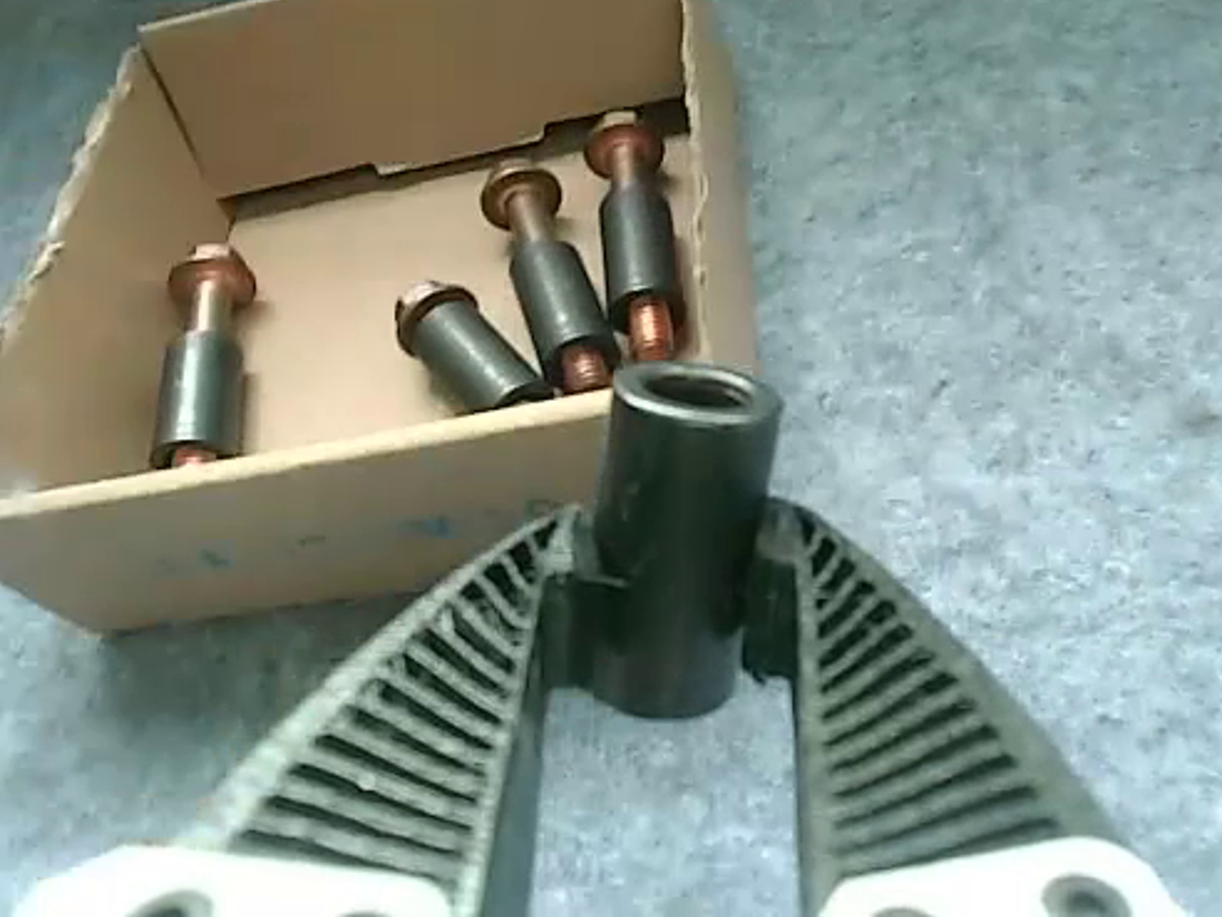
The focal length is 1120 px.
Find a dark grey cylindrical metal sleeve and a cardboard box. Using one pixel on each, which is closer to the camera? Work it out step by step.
Dark grey cylindrical metal sleeve: at (694, 431), depth ≈ 10.8 cm
Cardboard box: at (324, 123), depth ≈ 30.9 cm
Comparison: 10.8 < 30.9
Closer to the camera: dark grey cylindrical metal sleeve
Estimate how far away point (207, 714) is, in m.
0.229
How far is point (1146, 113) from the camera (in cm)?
27.1
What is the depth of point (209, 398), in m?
0.261
